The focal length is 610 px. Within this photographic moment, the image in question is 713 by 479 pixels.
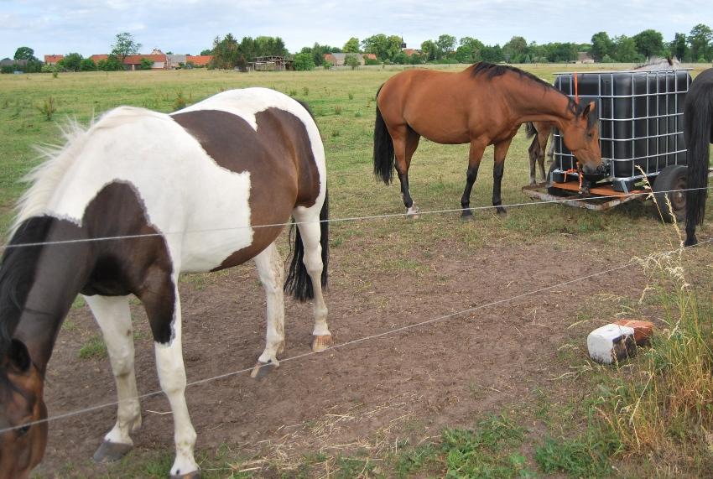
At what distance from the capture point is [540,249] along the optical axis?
6621 millimetres

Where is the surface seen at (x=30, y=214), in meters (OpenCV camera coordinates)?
(-1.46, -0.11, 2.74)

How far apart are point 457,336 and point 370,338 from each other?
2.17 ft

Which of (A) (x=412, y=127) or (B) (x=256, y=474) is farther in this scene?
(A) (x=412, y=127)

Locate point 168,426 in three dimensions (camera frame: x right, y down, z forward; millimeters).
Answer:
(-1147, 1139, 3727)

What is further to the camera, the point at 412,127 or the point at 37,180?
the point at 412,127

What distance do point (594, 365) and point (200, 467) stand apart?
8.24 feet

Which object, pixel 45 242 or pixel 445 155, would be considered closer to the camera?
pixel 45 242

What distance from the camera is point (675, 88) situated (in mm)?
7484

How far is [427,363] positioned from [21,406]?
2584 millimetres

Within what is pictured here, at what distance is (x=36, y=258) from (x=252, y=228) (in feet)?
4.21

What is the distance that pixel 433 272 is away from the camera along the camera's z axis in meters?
6.10

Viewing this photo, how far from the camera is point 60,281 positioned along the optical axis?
2.67 m

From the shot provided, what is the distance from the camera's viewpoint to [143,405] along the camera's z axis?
3.97 meters

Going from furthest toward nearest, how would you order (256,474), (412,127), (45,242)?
(412,127), (256,474), (45,242)

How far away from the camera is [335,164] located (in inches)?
482

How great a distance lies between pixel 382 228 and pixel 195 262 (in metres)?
4.37

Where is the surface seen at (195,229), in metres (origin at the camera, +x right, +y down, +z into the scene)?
(-0.89, -0.06, 3.38)

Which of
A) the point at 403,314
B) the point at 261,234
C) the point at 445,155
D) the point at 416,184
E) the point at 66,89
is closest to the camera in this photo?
the point at 261,234

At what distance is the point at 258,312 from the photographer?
544cm

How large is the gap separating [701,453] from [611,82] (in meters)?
5.22

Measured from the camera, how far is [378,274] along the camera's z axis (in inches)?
241

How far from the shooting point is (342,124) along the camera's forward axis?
1727cm
